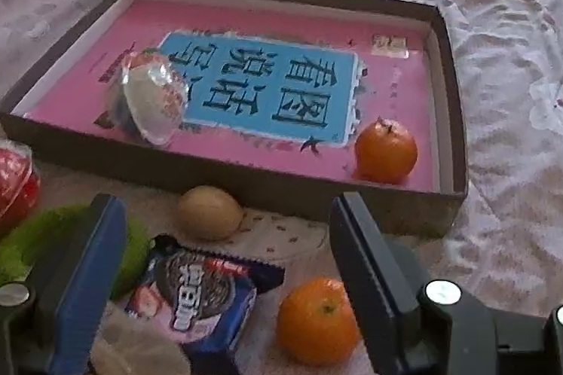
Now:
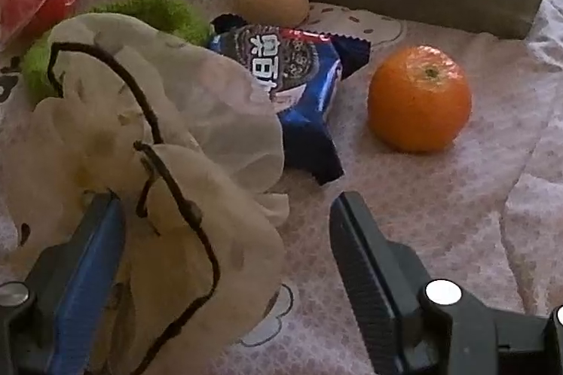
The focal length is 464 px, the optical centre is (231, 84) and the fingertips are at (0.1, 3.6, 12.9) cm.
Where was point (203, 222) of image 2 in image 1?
out of view
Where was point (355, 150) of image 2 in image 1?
[263, 360]
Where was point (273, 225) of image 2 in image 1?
out of view
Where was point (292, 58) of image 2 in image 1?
[213, 288]
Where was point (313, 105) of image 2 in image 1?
[224, 335]
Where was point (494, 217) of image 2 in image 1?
out of view
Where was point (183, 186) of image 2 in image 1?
out of view
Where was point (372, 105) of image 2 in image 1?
[279, 324]
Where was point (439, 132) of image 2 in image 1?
[331, 354]
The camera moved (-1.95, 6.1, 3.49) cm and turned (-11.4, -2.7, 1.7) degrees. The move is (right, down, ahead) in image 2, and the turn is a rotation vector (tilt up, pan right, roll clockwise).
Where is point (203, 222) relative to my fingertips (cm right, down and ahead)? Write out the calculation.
Same point in image 1: out of view, so can't triangulate
Estimated depth ≈ 11.0 cm
Right of the camera = (x - centre x) × depth / focal length = (203 - 231) × 11.0 / 464 = -0.7 cm
Down from the camera = (y - centre y) × depth / focal length = (222 - 84) × 11.0 / 464 = 3.3 cm
From the fingertips = (right, down, depth) - fingertips = (-0.7, 3.3, 11.0) - (0.1, 3.6, 12.9) = (-0.8, -0.3, -1.9) cm
Between the fingers? yes
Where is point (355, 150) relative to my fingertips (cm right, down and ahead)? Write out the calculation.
Same point in image 1: (263, 360)
Lens distortion: too large to triangulate
Estimated depth ≈ 16.5 cm
Right of the camera ≈ 4.6 cm
Down from the camera ≈ 2.4 cm
From the fingertips = (right, down, depth) - fingertips = (4.6, 2.4, 16.5) - (0.1, 3.6, 12.9) = (4.5, -1.2, 3.6) cm
Between the fingers? no
